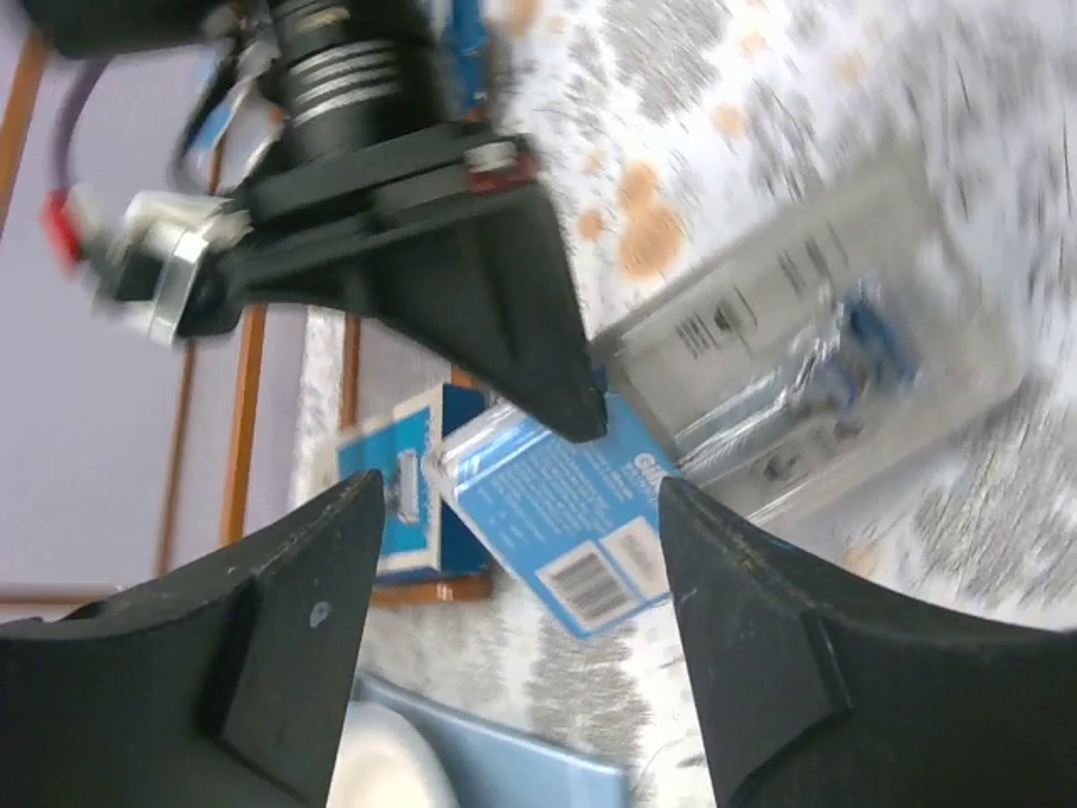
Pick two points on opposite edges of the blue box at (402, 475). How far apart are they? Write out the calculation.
Actual size ≈ 11.5 cm
Edges: (400, 404), (406, 581)
Size in pixels = √((406 − 400)² + (581 − 404)²) = 177 px
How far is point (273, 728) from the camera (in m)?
0.088
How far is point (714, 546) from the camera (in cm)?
10.7
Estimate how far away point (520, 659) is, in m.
0.397
